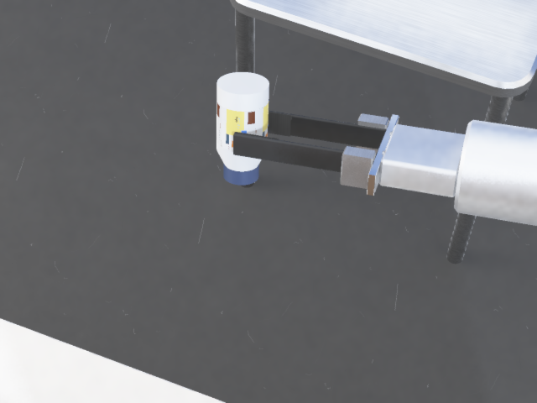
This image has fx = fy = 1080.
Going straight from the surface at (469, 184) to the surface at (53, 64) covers 4 ft.
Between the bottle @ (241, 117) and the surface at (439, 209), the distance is 3 ft.
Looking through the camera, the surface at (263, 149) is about 3 ft away.
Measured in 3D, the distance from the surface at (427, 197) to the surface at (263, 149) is 3 ft.
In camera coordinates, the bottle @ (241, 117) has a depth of 3 ft.
